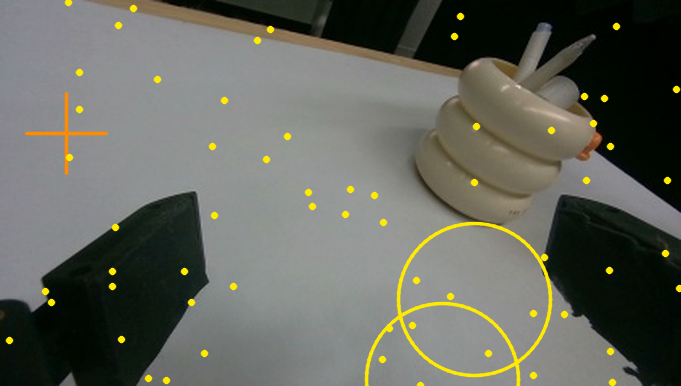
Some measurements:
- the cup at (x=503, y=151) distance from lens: 9.3 inches.
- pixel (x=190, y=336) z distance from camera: 5.3 inches.
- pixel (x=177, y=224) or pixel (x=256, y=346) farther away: Pixel (x=256, y=346).
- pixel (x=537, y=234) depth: 11.7 inches.
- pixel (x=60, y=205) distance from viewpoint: 6.1 inches.
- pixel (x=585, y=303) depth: 2.9 inches.
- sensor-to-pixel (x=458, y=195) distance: 10.3 inches.
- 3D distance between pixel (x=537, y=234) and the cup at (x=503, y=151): 4.1 inches.
